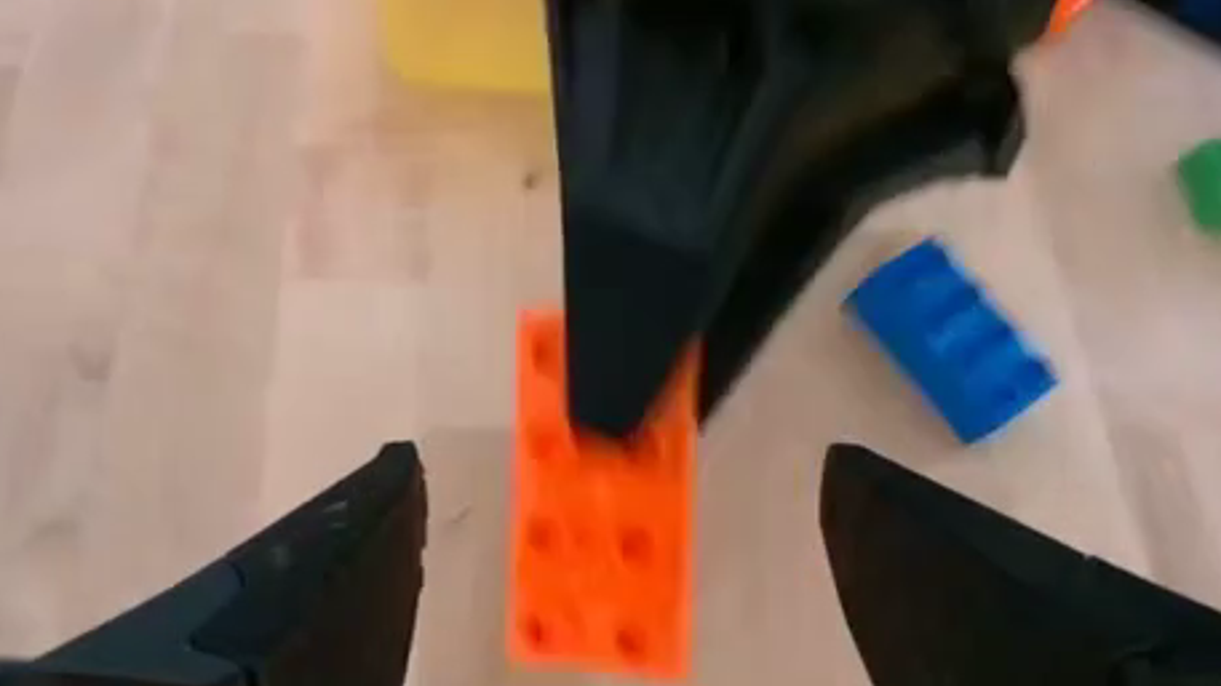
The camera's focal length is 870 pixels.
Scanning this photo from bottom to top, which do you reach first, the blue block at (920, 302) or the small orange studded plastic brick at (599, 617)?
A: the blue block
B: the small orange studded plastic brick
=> B
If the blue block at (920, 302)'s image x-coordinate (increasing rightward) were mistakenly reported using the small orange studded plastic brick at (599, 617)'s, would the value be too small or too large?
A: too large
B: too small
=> B
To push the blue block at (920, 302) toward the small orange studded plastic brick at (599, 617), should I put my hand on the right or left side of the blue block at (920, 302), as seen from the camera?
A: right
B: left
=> A
